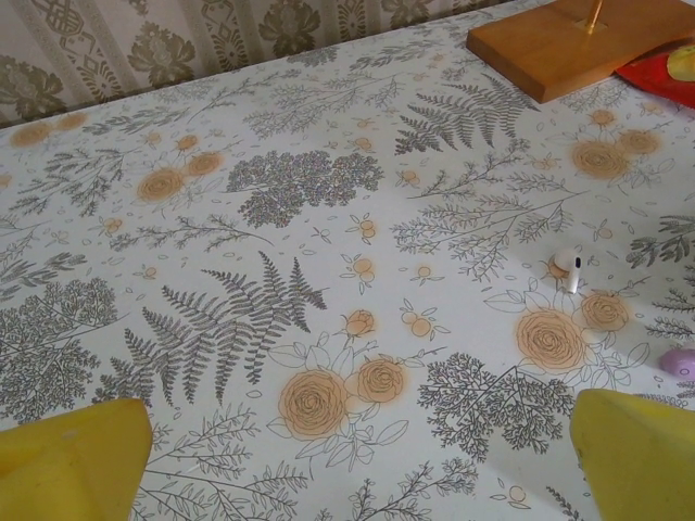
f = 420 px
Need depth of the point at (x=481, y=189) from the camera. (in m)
Approx. 0.332 m
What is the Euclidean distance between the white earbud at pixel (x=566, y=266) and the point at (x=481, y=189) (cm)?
Approx. 8.9 cm
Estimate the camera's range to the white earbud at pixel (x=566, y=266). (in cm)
Approx. 28.0 cm
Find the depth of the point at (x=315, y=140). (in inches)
Approx. 15.1 in
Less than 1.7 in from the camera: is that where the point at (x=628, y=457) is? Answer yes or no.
No
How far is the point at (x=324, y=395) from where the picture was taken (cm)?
Approx. 24.9 cm
